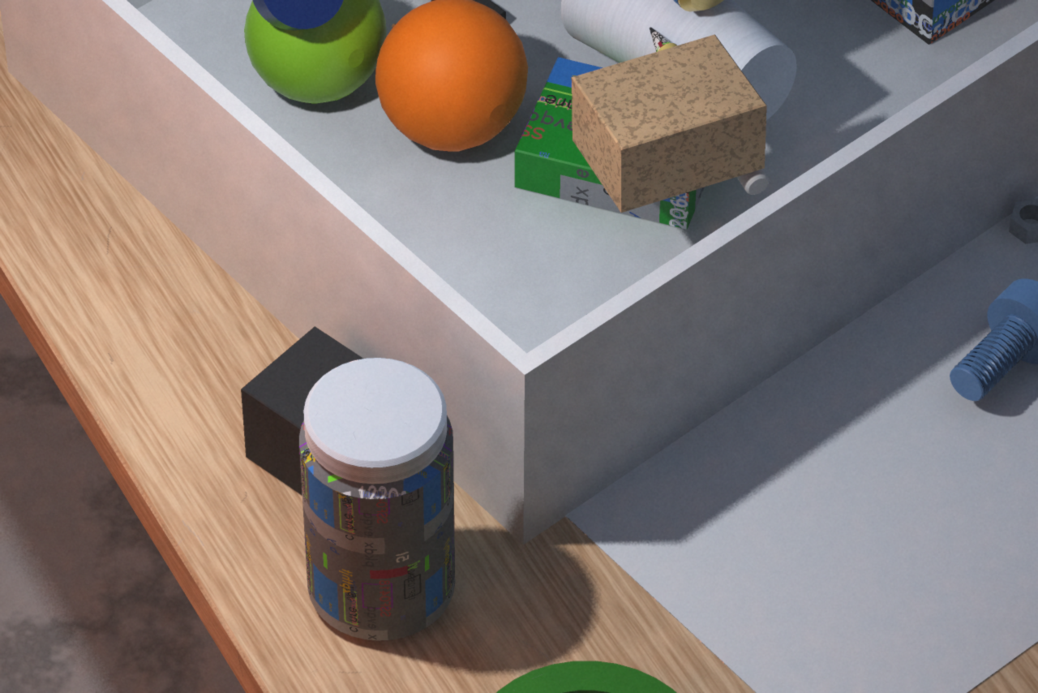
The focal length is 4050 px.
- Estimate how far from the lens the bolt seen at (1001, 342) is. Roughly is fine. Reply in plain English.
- It's roughly 1.9 m from the lens.
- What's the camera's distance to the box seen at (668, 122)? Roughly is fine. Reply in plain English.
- Roughly 1.9 m.
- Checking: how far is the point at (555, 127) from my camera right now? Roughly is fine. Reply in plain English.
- Somewhere near 2.0 m.
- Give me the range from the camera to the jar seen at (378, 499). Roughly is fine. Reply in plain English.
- Close to 1.7 m.
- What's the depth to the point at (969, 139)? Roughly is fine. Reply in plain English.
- I'd estimate 1.9 m.
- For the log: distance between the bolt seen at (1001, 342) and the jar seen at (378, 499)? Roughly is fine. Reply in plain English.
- About 0.3 m.
